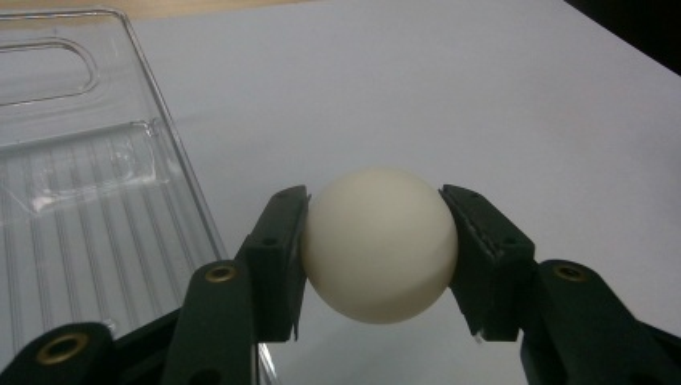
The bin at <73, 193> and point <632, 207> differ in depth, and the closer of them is the bin at <73, 193>.
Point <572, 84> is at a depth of 36.3 cm.
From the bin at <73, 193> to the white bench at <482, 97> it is 31.5 cm.
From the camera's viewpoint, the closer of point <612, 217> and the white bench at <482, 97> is point <612, 217>.
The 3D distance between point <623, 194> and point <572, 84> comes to 14.4 cm.
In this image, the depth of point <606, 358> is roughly 4.7 cm.
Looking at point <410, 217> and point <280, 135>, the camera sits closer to point <410, 217>.
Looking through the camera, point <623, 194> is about 27.8 cm away.
